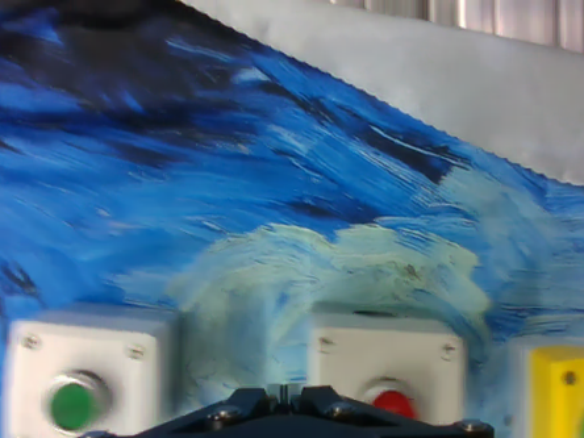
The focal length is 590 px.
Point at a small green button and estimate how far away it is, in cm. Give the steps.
Pixel: (75, 409)
Edge pixels: (51, 417), (93, 396)
Size in the image = sqrt((93 - 51)^2 + (417 - 396)^2) = 47 px
Physical size: about 2.2 cm
Depth = focal length * physical size / size in the image = 590 * 2.2 / 47 = 27.6 cm
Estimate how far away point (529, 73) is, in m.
0.36
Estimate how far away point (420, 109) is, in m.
0.36
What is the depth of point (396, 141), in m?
0.37
